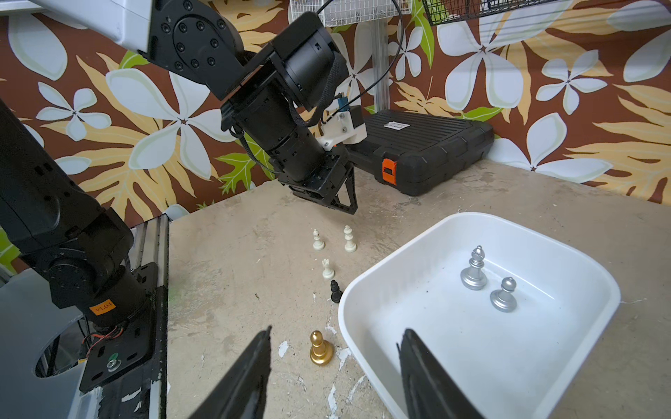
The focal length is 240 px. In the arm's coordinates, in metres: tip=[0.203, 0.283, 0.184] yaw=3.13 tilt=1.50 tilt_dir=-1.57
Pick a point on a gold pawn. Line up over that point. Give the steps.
Gold pawn: pixel (322, 348)
Going straight down, the gripper lands: below the image
Offset right in the image ≈ -0.038 m
Offset up in the image ≈ 0.092 m
Image right, in the arm's axes = (cos(yaw), sin(yaw)) = (cos(3.13), sin(3.13)) = (-1.000, 0.012)
Image up, in the arm's axes = (-sin(yaw), cos(yaw)) = (-0.012, -1.000)
Move = offset right × image right + offset up × image up = -0.038 × (-1.000, 0.012) + 0.092 × (-0.012, -1.000) = (0.037, -0.092) m
Goal = tip + move = (0.203, 0.283) + (0.037, -0.092) = (0.240, 0.191) m
Length of the move = √(0.037² + (-0.092)²) = 0.099 m
Already lined up (within 0.02 m)? 0.099 ≥ 0.02, so no
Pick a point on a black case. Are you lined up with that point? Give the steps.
Black case: pixel (413, 156)
Going straight down, the gripper lands: below the image
Offset right in the image ≈ 0.138 m
Offset up in the image ≈ 0.391 m
Image right, in the arm's axes = (cos(yaw), sin(yaw)) = (cos(3.13), sin(3.13)) = (-1.000, 0.012)
Image up, in the arm's axes = (-sin(yaw), cos(yaw)) = (-0.012, -1.000)
Move = offset right × image right + offset up × image up = 0.138 × (-1.000, 0.012) + 0.391 × (-0.012, -1.000) = (-0.143, -0.389) m
Goal = tip + move = (0.203, 0.283) + (-0.143, -0.389) = (0.060, -0.106) m
Length of the move = √((-0.143)² + (-0.389)²) = 0.414 m
Lined up (within 0.02 m)? 0.414 ≥ 0.02, so no
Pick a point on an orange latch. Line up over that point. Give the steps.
Orange latch: pixel (388, 163)
Going straight down, the gripper lands: below the image
Offset right in the image ≈ 0.094 m
Offset up in the image ≈ 0.418 m
Image right, in the arm's axes = (cos(yaw), sin(yaw)) = (cos(3.13), sin(3.13)) = (-1.000, 0.012)
Image up, in the arm's axes = (-sin(yaw), cos(yaw)) = (-0.012, -1.000)
Move = offset right × image right + offset up × image up = 0.094 × (-1.000, 0.012) + 0.418 × (-0.012, -1.000) = (-0.099, -0.417) m
Goal = tip + move = (0.203, 0.283) + (-0.099, -0.417) = (0.104, -0.134) m
Length of the move = √((-0.099)² + (-0.417)²) = 0.429 m
Already lined up (within 0.02 m)? 0.429 ≥ 0.02, so no
